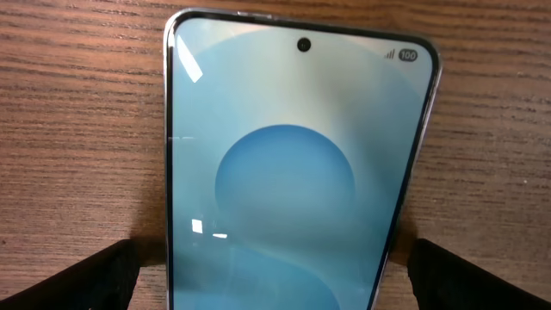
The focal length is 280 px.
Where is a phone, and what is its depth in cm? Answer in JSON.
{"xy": [299, 97], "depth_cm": 8.1}
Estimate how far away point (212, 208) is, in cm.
9.0
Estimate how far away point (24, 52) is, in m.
0.078
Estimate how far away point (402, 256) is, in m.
0.098
